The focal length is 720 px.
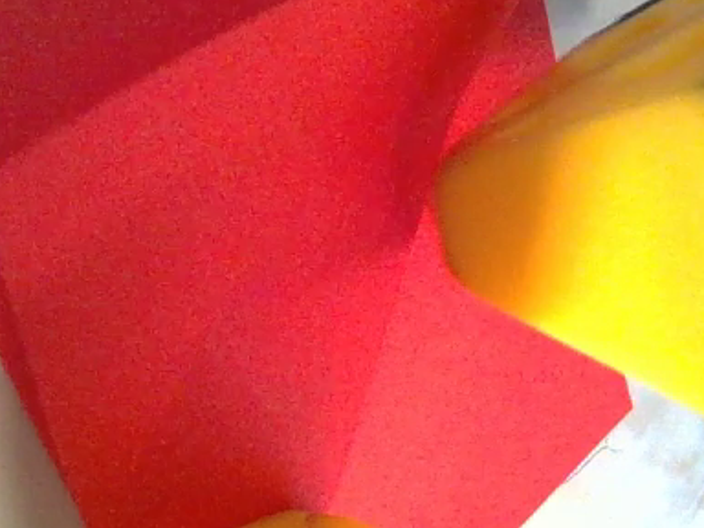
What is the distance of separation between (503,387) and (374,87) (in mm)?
54

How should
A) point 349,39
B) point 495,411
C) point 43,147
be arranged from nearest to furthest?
point 43,147
point 349,39
point 495,411

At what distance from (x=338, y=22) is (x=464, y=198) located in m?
0.028

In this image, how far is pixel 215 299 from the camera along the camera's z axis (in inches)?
3.22

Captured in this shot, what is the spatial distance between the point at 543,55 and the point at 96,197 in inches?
3.07

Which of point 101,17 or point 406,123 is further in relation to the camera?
point 406,123

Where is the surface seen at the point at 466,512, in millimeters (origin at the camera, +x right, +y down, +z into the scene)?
(18, 40, 116)

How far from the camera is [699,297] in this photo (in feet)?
0.213

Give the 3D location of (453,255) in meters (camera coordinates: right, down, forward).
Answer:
(0.012, -0.001, 0.087)

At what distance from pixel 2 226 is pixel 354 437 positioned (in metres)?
0.053

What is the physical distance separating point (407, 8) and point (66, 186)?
0.052 m

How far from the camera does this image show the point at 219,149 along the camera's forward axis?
80mm

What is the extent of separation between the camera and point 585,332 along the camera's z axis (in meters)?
0.075

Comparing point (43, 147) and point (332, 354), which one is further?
point (332, 354)

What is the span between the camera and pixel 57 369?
7.0 cm

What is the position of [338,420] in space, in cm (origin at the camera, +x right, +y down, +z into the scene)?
(-0.2, 2.1, 9.5)

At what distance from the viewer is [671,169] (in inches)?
2.47

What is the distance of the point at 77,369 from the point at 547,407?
0.282 ft

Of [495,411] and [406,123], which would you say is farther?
[495,411]

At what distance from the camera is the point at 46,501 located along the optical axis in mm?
71

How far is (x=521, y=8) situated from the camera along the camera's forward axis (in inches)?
4.48

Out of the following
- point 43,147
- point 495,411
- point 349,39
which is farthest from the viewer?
point 495,411

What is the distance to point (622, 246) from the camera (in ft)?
0.225
